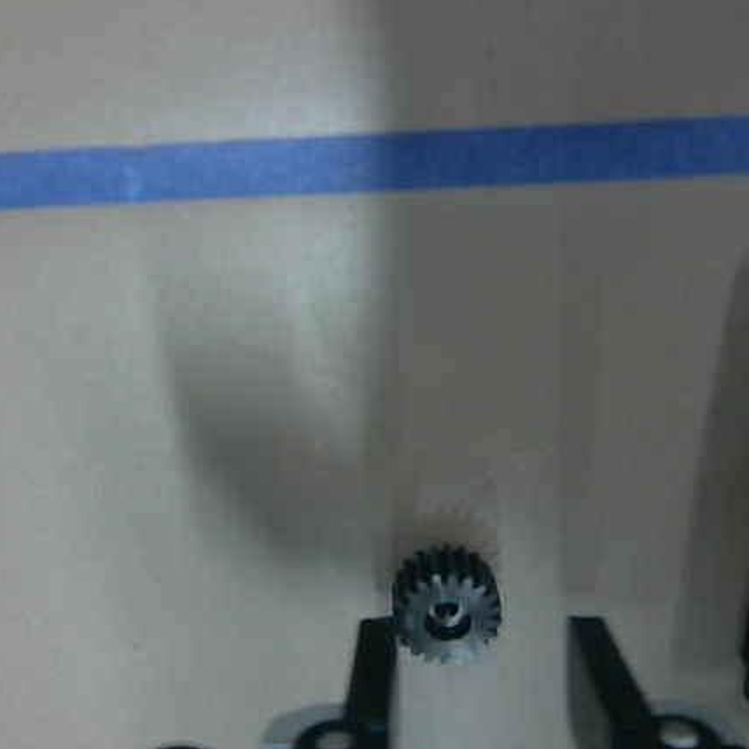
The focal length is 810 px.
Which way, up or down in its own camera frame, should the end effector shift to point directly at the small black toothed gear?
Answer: Up
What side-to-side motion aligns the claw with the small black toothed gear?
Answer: 7 millimetres left
